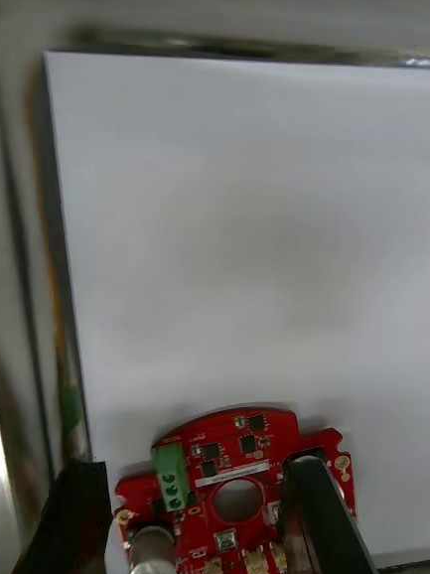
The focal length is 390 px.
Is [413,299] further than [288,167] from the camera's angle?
Yes

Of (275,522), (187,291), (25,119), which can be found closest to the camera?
(25,119)

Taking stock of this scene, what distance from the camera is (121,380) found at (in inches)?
5.01

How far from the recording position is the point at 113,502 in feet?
0.462

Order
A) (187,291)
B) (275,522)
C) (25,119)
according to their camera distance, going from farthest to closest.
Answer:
(275,522) > (187,291) > (25,119)

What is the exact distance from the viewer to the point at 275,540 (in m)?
0.150

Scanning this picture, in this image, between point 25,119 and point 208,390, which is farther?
point 208,390

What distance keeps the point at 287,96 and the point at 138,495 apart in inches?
5.52

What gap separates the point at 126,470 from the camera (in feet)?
0.456

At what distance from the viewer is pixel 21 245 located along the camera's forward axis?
107 millimetres

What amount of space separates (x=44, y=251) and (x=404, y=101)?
0.114 meters

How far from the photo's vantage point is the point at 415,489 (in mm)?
172

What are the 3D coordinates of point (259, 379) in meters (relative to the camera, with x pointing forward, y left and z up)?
(0.138, -0.016, -0.033)

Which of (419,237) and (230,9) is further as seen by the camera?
(419,237)

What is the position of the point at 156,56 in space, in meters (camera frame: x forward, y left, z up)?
(0.100, 0.015, 0.060)

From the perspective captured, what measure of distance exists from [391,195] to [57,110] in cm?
10.1

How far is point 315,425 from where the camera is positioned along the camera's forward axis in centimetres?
14.9

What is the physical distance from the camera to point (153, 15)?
0.317 feet

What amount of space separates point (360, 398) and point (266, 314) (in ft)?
0.178

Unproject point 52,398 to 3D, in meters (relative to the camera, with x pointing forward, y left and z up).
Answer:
(0.122, 0.052, -0.036)

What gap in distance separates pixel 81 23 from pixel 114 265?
6.2cm

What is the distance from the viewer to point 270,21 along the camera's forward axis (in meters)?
0.103

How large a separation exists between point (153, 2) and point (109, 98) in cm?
2.5
